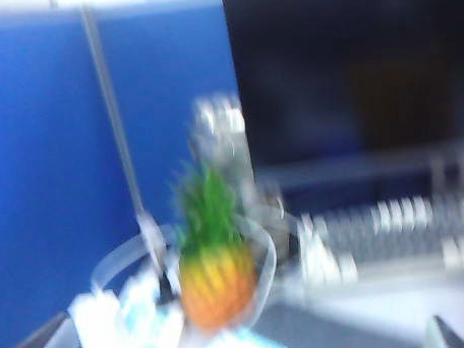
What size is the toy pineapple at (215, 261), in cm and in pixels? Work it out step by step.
Actual size ≈ 20.1 cm
Endpoints: (210, 167), (220, 328)
Apparent size = √((220 − 210)² + (328 − 167)²) = 161 px
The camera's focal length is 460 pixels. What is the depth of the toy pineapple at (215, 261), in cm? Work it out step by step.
Distance = focal length × actual size ÷ apparent size = 460 × 20.1 ÷ 161 = 57.4 cm
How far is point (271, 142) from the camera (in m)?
0.616
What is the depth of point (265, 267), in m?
0.639
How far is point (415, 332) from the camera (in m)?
0.543
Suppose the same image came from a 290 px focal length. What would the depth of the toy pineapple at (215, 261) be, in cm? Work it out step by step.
Distance = focal length × actual size ÷ apparent size = 290 × 20.1 ÷ 161 = 36.2 cm
